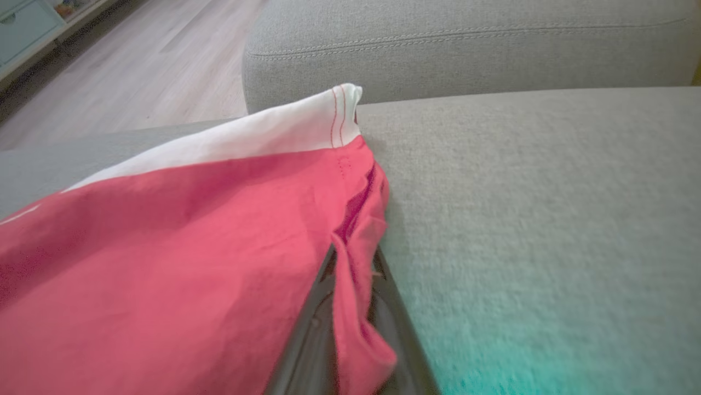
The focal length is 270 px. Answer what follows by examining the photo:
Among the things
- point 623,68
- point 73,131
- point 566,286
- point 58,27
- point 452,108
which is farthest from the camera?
point 58,27

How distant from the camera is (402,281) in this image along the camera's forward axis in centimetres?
9.9

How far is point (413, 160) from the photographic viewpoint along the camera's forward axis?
13.9cm

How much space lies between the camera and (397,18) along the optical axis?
29.9 cm

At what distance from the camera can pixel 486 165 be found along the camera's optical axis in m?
0.129

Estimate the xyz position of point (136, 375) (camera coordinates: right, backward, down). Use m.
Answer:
(-0.065, -0.079, 0.047)

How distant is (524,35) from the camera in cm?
27.1

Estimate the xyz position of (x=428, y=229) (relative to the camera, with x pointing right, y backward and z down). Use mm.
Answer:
(32, -111, 4)

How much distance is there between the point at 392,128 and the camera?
0.531 ft

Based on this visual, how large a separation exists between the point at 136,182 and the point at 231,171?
0.039 metres

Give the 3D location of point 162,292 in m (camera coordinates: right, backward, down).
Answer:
(-0.069, -0.098, 0.027)

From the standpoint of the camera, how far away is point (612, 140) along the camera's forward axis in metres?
0.128

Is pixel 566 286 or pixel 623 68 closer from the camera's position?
pixel 566 286

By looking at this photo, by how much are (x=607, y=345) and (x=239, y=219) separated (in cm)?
13.7

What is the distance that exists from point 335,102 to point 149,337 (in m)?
0.124

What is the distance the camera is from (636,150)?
12.2 cm

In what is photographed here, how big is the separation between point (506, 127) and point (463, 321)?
11.2 cm

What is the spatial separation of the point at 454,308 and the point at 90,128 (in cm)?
146.0

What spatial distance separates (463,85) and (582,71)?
0.120 m

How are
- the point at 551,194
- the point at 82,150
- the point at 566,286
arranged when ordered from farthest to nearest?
1. the point at 82,150
2. the point at 551,194
3. the point at 566,286

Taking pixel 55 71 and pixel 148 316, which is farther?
pixel 55 71

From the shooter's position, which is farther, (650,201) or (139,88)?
(139,88)

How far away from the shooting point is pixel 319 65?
1.073 feet
